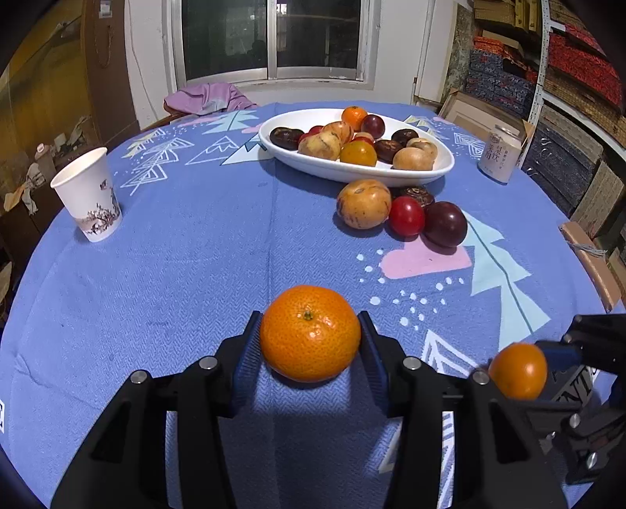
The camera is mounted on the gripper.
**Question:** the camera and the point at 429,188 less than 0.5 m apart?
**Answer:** Yes

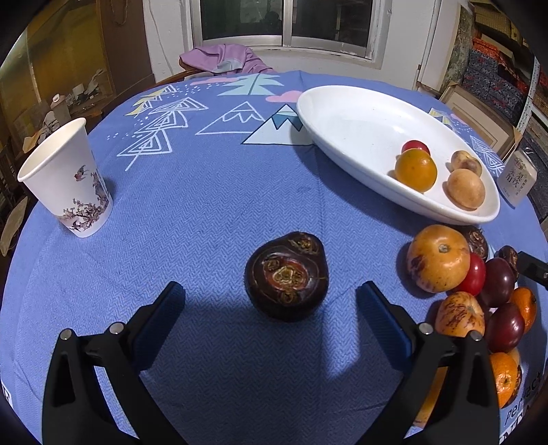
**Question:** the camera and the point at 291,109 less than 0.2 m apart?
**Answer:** No

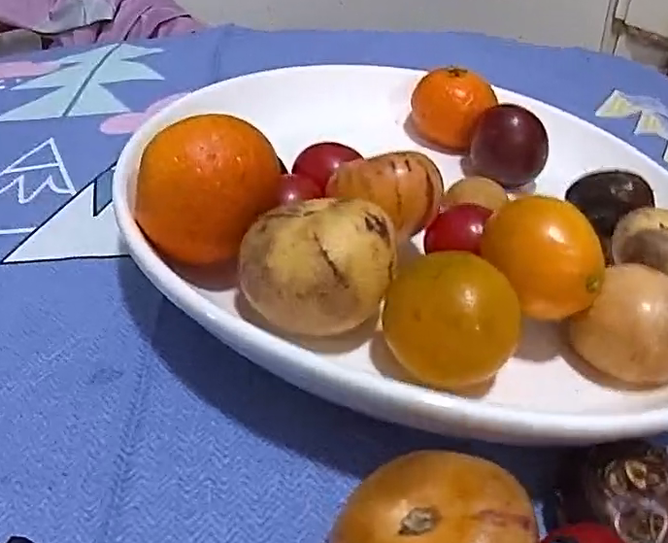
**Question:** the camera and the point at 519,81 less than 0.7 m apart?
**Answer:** Yes

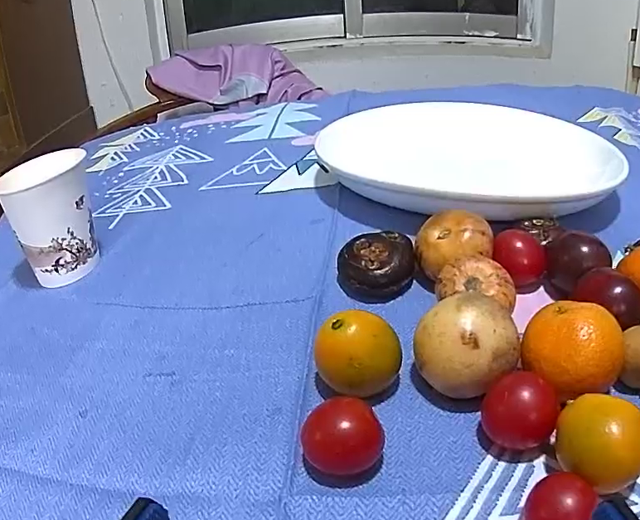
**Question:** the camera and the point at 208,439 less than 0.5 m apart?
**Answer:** Yes

